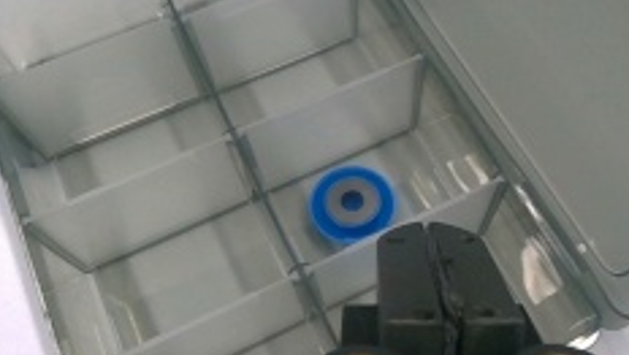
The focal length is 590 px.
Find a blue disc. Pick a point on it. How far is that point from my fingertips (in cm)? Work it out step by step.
Where the fingertips would meet: pixel (419, 267), depth ≈ 11.2 cm
Blue disc: pixel (351, 199), depth ≈ 20.4 cm
Ahead = object depth - fingertip depth = 20.4 - 11.2 = 9.2 cm
Right of the fingertips ≈ -1.6 cm
Down from the fingertips ≈ -1.8 cm
Straight-line distance = √(ahead² + right² + down²) = √(9.2² + (-1.6)² + (-1.8)²) = 9.5 cm
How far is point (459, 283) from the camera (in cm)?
8.6
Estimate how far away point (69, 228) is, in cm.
17.3
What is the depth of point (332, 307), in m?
0.196
